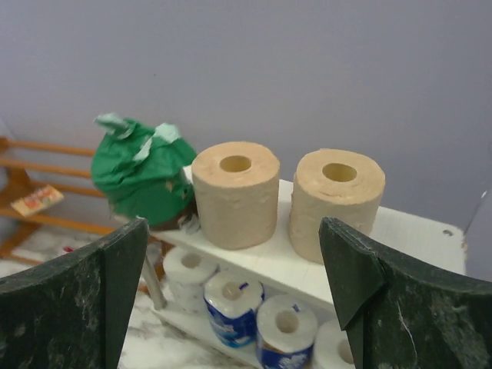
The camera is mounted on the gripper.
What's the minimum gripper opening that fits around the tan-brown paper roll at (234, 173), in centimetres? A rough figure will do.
Maybe 10 cm.
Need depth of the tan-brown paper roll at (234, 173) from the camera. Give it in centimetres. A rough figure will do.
Close to 36 cm.
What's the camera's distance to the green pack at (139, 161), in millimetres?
357 mm, roughly.
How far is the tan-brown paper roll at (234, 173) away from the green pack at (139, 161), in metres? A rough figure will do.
~0.11 m
